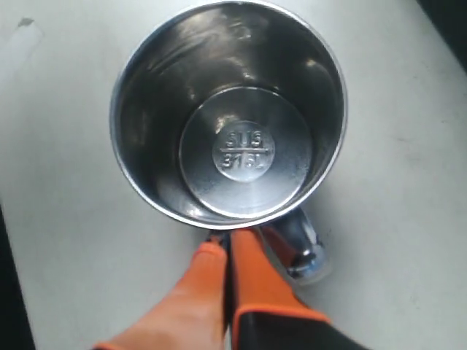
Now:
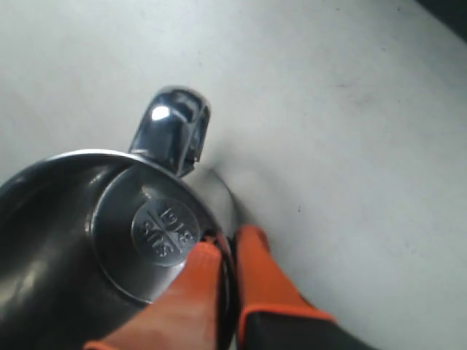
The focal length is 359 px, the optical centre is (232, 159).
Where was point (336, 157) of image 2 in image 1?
[378, 197]
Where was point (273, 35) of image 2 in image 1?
[355, 80]
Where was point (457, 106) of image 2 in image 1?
out of view
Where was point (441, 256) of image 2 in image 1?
[446, 317]
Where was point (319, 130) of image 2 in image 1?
[369, 169]
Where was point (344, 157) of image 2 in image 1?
[385, 199]
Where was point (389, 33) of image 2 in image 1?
[451, 111]
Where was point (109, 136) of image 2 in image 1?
hidden
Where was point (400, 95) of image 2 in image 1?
[447, 163]
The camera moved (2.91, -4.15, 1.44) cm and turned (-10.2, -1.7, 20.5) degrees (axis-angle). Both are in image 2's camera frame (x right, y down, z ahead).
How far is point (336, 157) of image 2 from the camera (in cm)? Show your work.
Match in image 1: (378, 197)
Lens distortion: small
With the camera's turn undone = (378, 197) rotated by (10.2, 1.7, -20.5) degrees = (385, 78)
Shift in y = 78 - 157 = -79 px
Pixels from centre = 78 - 159 = -81 px
Depth = (focal length * move down - pixels from centre * move ahead) / shift = (359 * (-4.15) - (-81) * 1.44) / (-79) = (-1489.85 - (-116.64)) / (-79) = -1373.21 / (-79) = 17.4 cm
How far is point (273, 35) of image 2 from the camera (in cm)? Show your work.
Match in image 1: (355, 80)
Lens distortion: small
With the camera's turn undone = (355, 80) rotated by (10.2, 1.7, -20.5) degrees = (325, -35)
Shift in y = -35 - 35 = -70 px
Pixels from centre = -35 - 159 = -194 px
Depth = (focal length * move down - pixels from centre * move ahead) / shift = (359 * (-4.15) - (-194) * 1.44) / (-70) = (-1489.85 - (-279.36)) / (-70) = -1210.49 / (-70) = 17.3 cm
